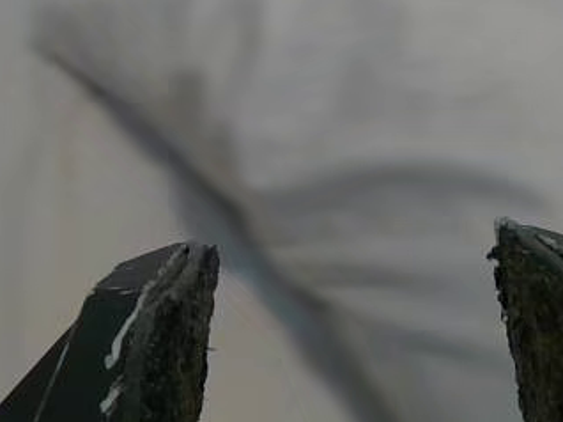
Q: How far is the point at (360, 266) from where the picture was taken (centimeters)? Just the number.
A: 33.3
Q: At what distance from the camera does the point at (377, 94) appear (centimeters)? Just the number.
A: 33.6
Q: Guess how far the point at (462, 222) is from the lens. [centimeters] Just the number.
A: 30.5
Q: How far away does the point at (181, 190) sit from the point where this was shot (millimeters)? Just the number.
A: 455
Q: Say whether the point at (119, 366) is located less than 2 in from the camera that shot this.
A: no
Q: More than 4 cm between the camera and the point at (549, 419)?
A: yes
